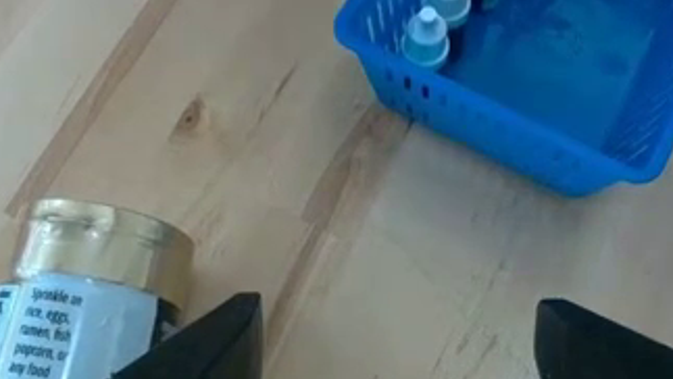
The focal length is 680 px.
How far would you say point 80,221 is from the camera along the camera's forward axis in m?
0.202

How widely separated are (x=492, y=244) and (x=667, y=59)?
93mm

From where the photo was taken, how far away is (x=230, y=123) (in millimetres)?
277

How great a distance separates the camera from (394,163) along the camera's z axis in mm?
267

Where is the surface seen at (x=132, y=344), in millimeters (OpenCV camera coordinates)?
(-60, 46, 198)

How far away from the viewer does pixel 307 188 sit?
265mm

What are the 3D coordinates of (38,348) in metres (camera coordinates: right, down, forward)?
(-0.083, 0.045, 0.187)

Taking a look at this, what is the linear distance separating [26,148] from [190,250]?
0.325ft

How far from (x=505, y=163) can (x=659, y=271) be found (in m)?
0.069

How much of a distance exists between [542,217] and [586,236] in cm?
1.7

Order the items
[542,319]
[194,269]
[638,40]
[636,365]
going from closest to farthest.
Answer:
[636,365], [542,319], [194,269], [638,40]

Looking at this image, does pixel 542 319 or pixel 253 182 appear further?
pixel 253 182

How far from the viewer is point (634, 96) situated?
0.264 m

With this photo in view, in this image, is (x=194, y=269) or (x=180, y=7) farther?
(x=180, y=7)

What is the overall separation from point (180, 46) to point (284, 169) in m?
0.075

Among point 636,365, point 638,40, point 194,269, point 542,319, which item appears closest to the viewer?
point 636,365

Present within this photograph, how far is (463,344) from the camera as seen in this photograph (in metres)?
0.239

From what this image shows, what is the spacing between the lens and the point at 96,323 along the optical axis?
0.633 feet

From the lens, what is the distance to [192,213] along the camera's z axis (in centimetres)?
26.3

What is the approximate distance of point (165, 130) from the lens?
0.911 ft

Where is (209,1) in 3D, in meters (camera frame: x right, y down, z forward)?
(-0.056, -0.083, 0.301)

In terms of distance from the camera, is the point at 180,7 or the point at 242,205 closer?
the point at 242,205

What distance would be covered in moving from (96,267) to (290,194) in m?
0.087
